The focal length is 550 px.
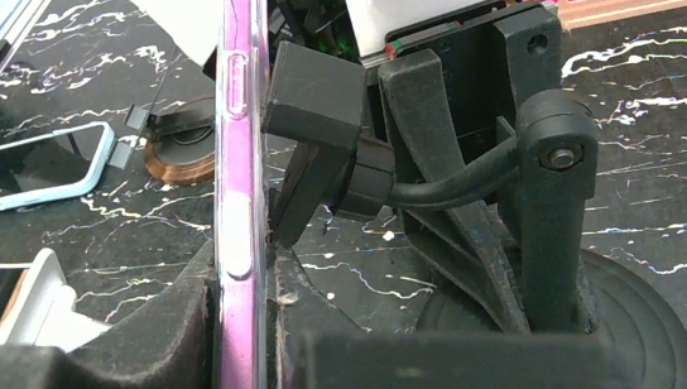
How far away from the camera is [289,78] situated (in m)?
0.147

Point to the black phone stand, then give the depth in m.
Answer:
(548, 217), 0.177 m

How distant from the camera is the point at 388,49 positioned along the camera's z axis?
22.0 cm

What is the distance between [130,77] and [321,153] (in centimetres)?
41.5

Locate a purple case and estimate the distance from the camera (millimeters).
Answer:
(239, 193), 117 millimeters

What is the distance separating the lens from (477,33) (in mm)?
216

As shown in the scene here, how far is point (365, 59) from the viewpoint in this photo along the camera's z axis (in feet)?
0.740

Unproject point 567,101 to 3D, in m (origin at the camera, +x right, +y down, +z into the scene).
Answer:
(0.061, -0.025, 0.157)

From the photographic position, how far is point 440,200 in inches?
7.42

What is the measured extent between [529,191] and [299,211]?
2.73 inches

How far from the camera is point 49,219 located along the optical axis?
0.404m

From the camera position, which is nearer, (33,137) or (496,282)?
(496,282)

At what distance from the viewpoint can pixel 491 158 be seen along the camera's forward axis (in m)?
0.171

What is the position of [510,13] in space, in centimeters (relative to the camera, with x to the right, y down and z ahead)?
(6.3, -6.9, 21.5)

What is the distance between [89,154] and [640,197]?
38.3 centimetres

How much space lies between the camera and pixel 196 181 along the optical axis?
15.24 inches

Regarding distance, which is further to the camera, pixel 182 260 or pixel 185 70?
pixel 185 70

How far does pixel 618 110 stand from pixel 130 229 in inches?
12.65

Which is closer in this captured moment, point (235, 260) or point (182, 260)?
point (235, 260)
